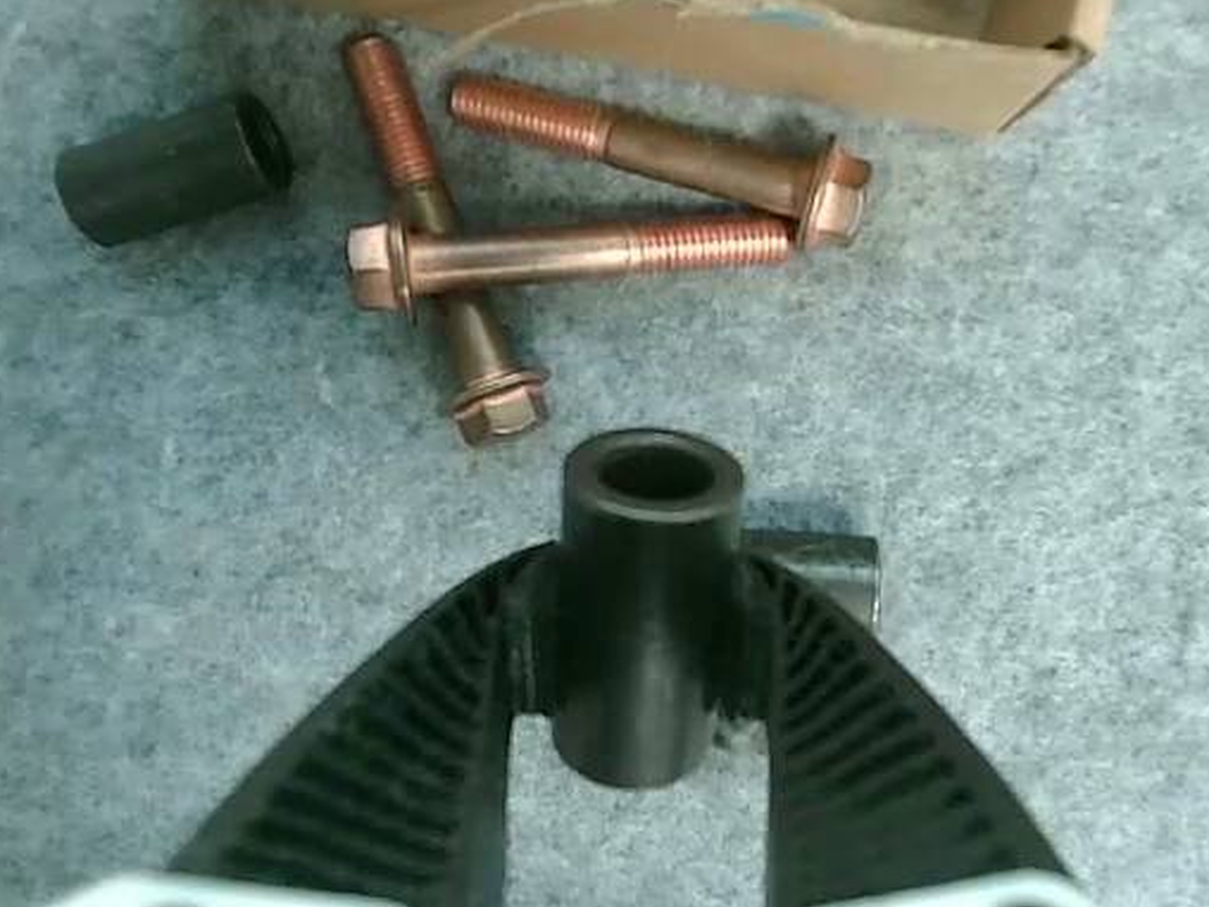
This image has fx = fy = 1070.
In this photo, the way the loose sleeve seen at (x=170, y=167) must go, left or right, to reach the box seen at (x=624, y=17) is right.
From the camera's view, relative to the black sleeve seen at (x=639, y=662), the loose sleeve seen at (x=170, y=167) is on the left.
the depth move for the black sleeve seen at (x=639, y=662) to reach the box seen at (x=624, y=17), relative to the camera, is farther
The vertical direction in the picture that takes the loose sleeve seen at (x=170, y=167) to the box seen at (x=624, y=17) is up.
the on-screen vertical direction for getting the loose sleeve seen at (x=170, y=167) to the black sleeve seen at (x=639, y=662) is down
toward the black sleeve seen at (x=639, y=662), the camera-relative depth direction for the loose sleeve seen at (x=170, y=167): closer
